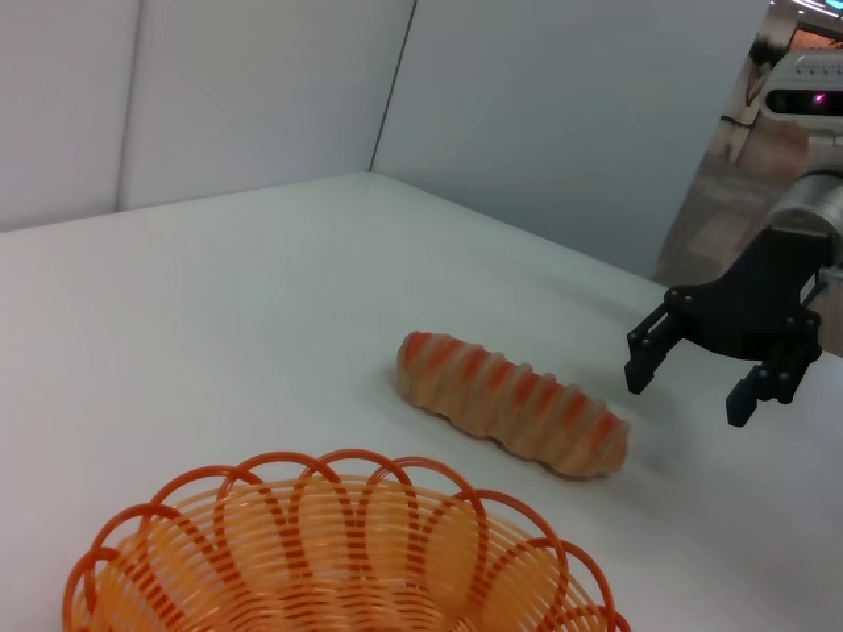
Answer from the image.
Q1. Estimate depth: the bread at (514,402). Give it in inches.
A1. 17.5 inches

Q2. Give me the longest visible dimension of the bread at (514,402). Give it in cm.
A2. 14.0 centimetres

